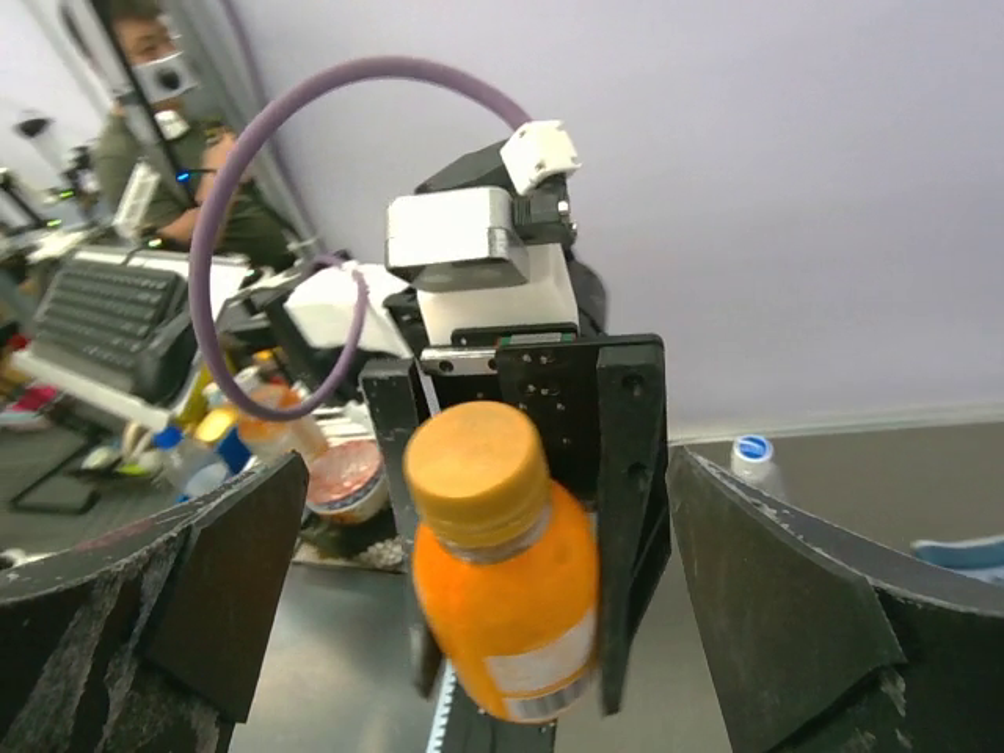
How wide do my fingers need to spread to hold the cap at (476, 463) (centimetres)? Leave out the unit.
3.9

how far away is the cap at (476, 463) from the camera in this shot
(in centimetres) Leave out the unit.
17.5

At what distance from the camera does the bottle at (507, 557) appear (centimetres)? Leave out the unit.
18.5

the bottle at (507, 557), width
(in centimetres) Leave out the unit.
6.2

